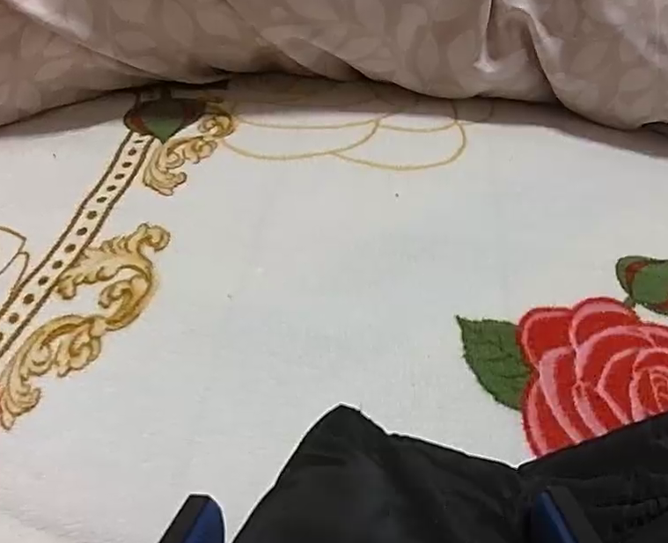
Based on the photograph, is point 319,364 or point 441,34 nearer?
point 319,364

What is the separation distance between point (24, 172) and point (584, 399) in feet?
0.87

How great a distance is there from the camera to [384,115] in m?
0.27

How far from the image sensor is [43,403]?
0.485ft

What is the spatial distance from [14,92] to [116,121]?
6.6 cm

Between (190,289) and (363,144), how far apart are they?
112 millimetres

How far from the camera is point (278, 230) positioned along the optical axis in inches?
8.02

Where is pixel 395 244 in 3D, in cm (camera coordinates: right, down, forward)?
(2.3, -1.0, 19.9)

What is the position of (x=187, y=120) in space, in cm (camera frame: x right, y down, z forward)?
(-7.5, -7.9, 26.6)

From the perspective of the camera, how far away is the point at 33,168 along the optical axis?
0.786 feet

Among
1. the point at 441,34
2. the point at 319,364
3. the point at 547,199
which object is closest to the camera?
the point at 319,364

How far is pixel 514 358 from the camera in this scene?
162 millimetres

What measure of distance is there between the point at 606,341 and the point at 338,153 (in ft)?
0.46

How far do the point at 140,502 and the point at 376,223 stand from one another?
0.429ft

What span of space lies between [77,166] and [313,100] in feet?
0.41

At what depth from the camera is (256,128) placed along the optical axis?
10.15 inches

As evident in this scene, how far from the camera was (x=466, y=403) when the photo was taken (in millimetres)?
150

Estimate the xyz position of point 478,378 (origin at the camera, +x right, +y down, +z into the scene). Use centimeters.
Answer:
(4.3, 3.2, 15.7)

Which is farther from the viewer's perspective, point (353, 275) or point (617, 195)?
point (617, 195)

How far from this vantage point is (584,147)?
26.6cm

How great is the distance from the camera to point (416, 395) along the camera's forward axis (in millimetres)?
152

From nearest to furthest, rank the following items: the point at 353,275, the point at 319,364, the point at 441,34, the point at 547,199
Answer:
1. the point at 319,364
2. the point at 353,275
3. the point at 547,199
4. the point at 441,34

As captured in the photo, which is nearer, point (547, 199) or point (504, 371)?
point (504, 371)
